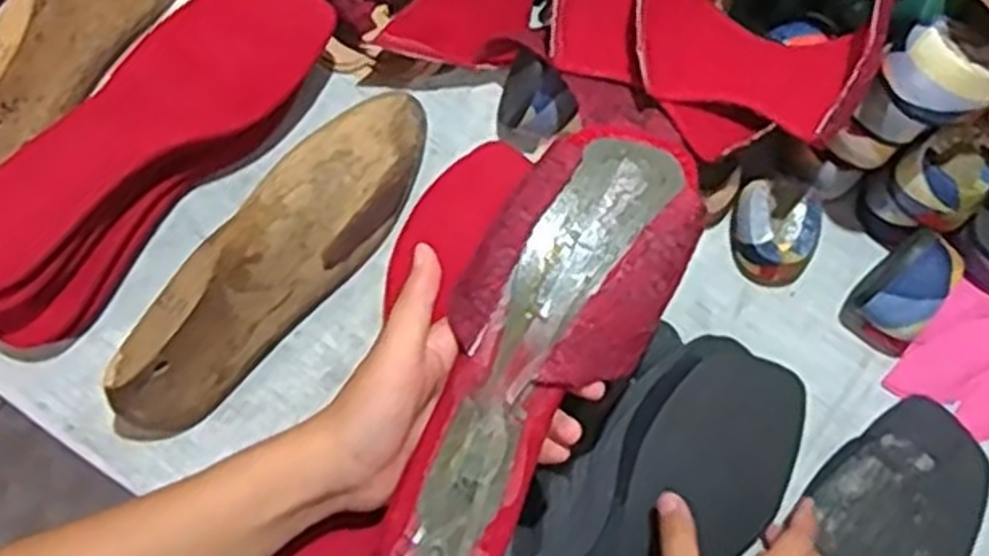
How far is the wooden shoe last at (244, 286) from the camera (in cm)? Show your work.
Opposite edges: (114, 420), (423, 111)
Real size ≈ 25.2 cm
Apparent size = √((423 - 114)² + (420 - 111)²) = 437 px
Focal length ≈ 950 px
Depth = focal length × real size / apparent size = 950 × 25.2 / 437 = 54.8 cm
